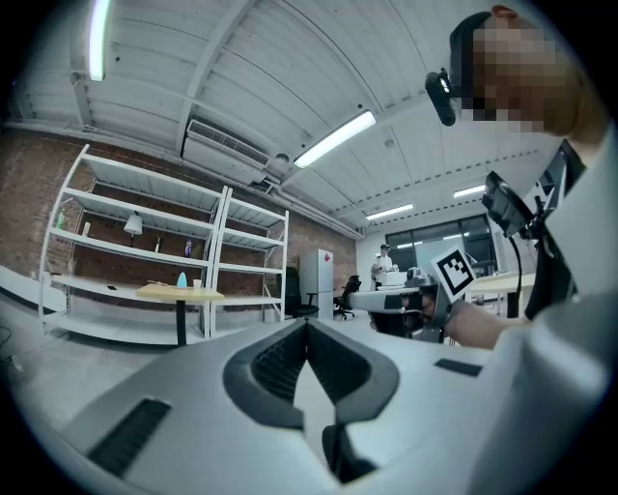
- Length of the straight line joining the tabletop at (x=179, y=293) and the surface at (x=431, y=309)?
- 1.23 metres.
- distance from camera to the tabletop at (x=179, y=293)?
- 0.77 metres.
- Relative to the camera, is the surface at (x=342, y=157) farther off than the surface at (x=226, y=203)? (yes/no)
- Yes.
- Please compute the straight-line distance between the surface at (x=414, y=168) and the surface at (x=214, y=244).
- 3.56 metres.
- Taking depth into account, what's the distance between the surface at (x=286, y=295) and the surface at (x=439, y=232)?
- 5.00 metres.
